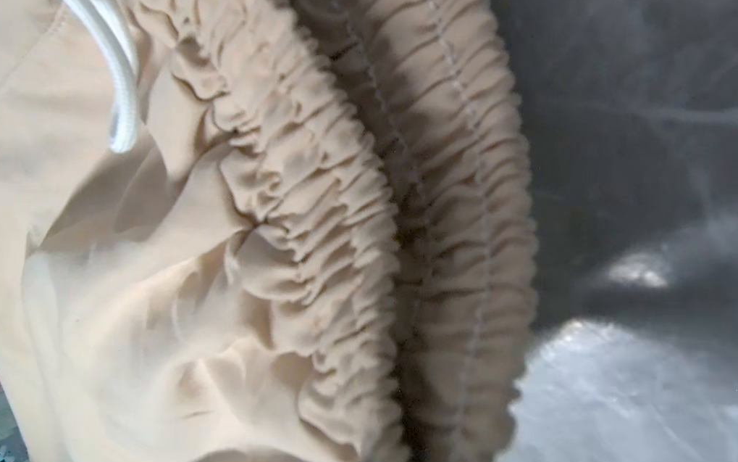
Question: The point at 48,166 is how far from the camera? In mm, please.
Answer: 192 mm.

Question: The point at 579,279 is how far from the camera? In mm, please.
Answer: 99 mm.

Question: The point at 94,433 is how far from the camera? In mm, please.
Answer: 245 mm.

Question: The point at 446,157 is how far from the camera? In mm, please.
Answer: 94 mm.

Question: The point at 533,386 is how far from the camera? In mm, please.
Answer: 118 mm.

